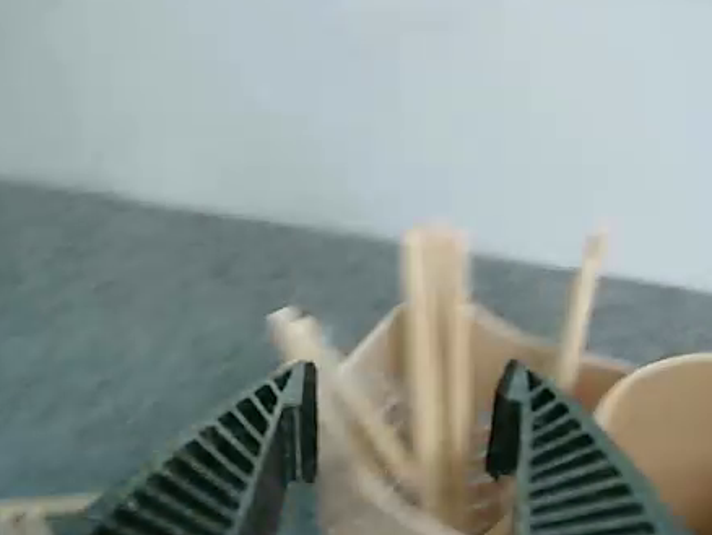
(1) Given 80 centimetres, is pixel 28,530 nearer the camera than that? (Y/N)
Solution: Y
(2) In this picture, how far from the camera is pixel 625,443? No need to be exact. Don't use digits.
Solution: nineteen centimetres
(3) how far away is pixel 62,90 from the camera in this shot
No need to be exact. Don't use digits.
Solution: fifty-three centimetres
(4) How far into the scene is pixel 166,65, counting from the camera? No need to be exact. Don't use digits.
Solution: forty-nine centimetres
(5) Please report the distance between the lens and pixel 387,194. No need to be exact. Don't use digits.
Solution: fifty-one centimetres
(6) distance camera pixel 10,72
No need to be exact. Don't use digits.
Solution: fifty-three centimetres
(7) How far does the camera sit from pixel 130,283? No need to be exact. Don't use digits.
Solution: forty-nine centimetres
